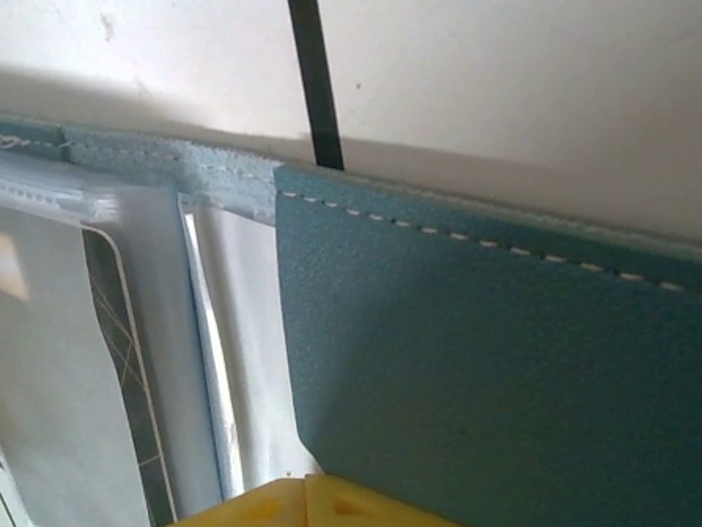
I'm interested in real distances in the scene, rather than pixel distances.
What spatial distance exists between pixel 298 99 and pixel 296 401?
0.128 ft

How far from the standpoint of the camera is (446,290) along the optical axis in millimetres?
62

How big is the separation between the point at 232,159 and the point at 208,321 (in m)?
0.026

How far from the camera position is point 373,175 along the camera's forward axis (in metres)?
0.067

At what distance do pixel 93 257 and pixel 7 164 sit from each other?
0.076 ft

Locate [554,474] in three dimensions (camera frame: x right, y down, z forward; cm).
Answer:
(2.0, 2.1, 6.3)

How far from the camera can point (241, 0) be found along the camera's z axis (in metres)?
0.069

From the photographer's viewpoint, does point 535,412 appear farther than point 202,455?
No

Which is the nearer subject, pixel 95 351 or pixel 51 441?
pixel 95 351

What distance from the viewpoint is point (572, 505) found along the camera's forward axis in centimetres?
6.3

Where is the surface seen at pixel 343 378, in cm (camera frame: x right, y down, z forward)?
(-0.1, 1.4, 7.5)

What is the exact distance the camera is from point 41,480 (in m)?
0.124

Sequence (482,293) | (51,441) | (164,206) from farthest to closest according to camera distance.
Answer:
(51,441), (164,206), (482,293)

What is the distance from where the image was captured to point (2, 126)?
3.95 inches

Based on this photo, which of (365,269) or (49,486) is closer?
(365,269)

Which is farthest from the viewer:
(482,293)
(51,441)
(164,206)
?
(51,441)

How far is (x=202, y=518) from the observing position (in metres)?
0.074

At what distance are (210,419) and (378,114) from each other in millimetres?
59

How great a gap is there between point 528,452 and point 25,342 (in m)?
0.084

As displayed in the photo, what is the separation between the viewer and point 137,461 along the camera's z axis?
9.6 cm

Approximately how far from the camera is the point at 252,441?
0.319 ft

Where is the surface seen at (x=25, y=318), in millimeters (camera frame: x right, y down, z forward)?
(-54, 9, 99)
